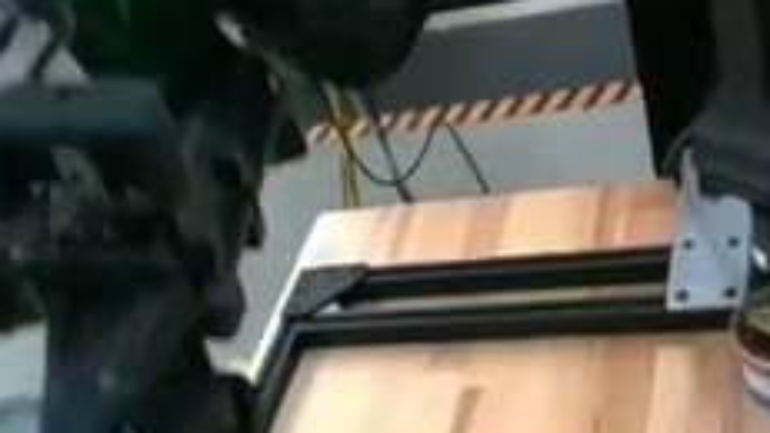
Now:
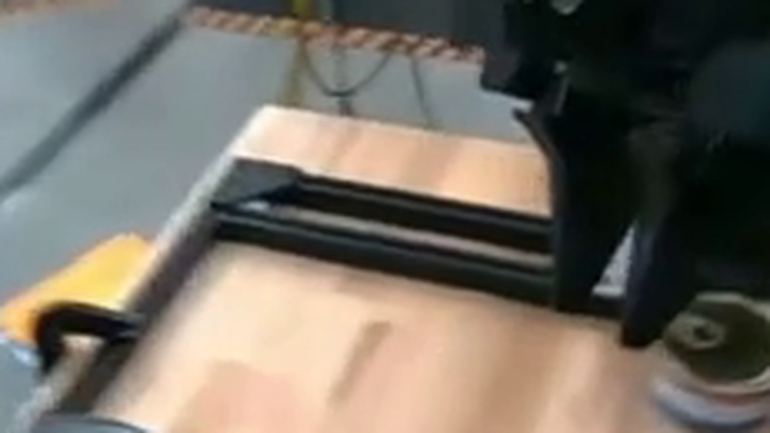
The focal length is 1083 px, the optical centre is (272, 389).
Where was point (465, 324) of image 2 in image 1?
[554, 370]
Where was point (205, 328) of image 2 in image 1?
out of view
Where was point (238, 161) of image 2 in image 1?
[304, 272]
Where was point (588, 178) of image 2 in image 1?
moved
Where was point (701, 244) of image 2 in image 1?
moved
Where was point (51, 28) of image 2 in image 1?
hidden
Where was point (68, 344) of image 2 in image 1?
out of view
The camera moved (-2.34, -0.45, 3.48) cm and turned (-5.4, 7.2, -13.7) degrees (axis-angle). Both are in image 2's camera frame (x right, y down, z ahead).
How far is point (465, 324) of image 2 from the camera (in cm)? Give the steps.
Same point in image 1: (554, 370)
Lens distortion: small
Without the rotation = (554, 370) rotated by (5.4, -7.2, 13.7) degrees = (423, 320)
Parallax in x = 423 − 465 = -42 px
Pixels from centre = 423 − 272 = 151 px
Depth = (focal length × move right − pixels from centre × move ahead) ÷ parallax = (1083 × (-2.34) − 151 × 3.48) ÷ (-42) = (-2534.22 − 525.48) ÷ (-42) = -3059.7 ÷ (-42) = 72.8 cm
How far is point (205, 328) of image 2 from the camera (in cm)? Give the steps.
Same point in image 1: out of view, so can't triangulate
Depth ≈ 76.2 cm
